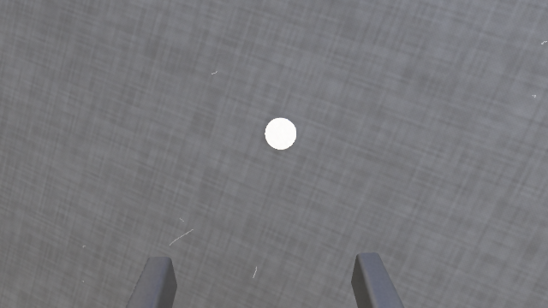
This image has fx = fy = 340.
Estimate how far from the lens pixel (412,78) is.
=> Close to 183 mm.
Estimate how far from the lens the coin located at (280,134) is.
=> Close to 199 mm.
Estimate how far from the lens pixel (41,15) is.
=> Close to 228 mm.
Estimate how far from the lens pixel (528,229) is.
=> Close to 178 mm.
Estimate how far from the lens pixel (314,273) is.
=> Close to 206 mm.
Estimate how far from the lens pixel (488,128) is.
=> Close to 177 mm.
